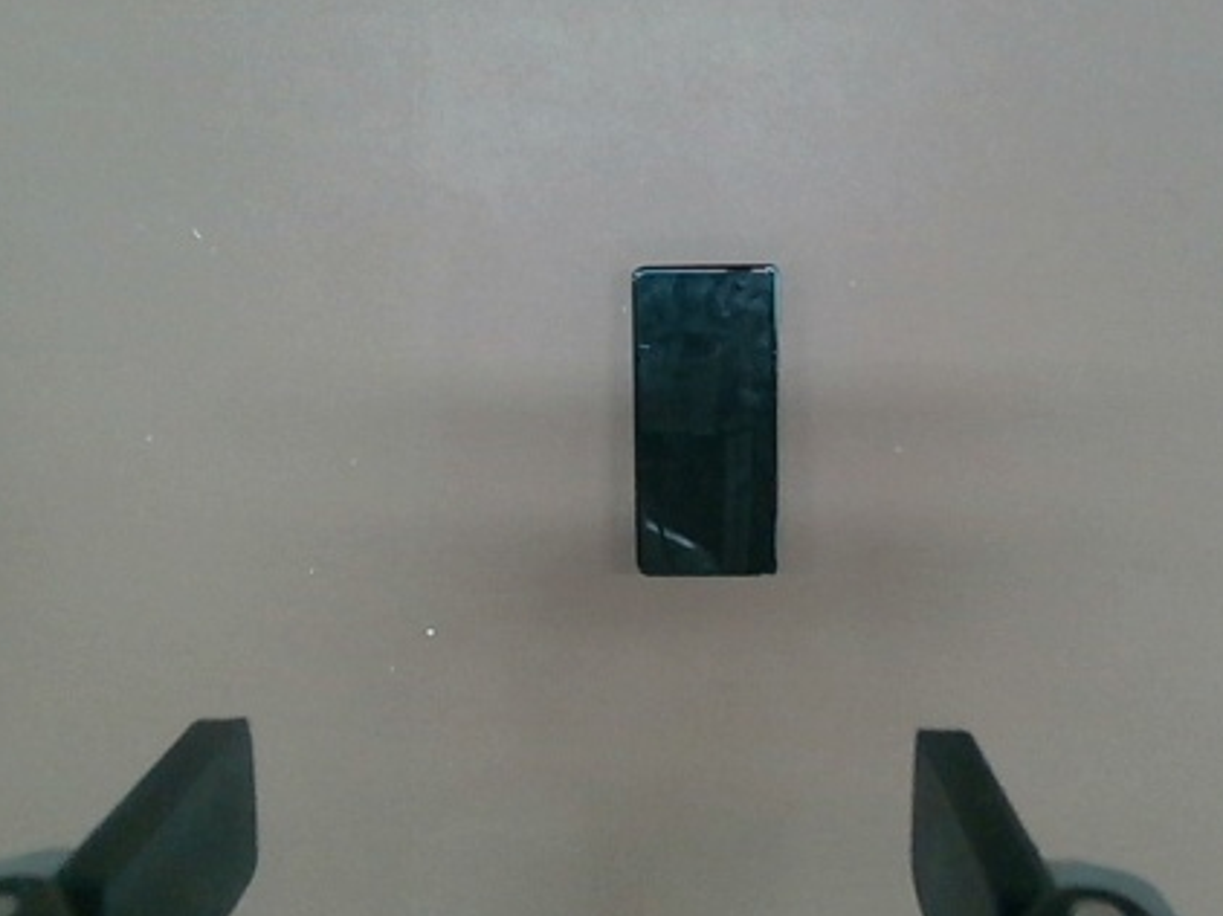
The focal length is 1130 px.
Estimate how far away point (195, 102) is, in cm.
55.1
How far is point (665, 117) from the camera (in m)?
0.551
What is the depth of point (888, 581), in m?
0.579
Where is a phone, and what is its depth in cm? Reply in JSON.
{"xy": [705, 415], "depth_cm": 56.1}
